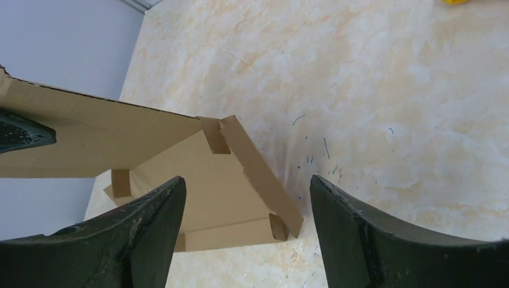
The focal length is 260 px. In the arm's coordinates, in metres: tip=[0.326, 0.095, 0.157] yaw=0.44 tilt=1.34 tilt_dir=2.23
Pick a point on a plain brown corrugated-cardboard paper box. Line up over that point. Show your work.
Plain brown corrugated-cardboard paper box: at (253, 216)
Where the gripper would land: (348, 209)
Error right in the picture ≈ -0.101 m
Error up in the picture ≈ -0.001 m
Picture right, in the arm's axes = (cos(yaw), sin(yaw)) = (cos(0.44), sin(0.44)) = (0.905, 0.426)
Picture up, in the arm's axes = (-sin(yaw), cos(yaw)) = (-0.426, 0.905)
Move = error right · picture right + error up · picture up = -0.101 · (0.905, 0.426) + (-0.001) · (-0.426, 0.905) = (-0.091, -0.044) m
New position = tip + move = (0.326, 0.095) + (-0.091, -0.044) = (0.235, 0.051) m
Length of the move = √((-0.091)² + (-0.044)²) = 0.101 m
Lined up before the move (within 0.02 m)? 0.101 ≥ 0.02, so no
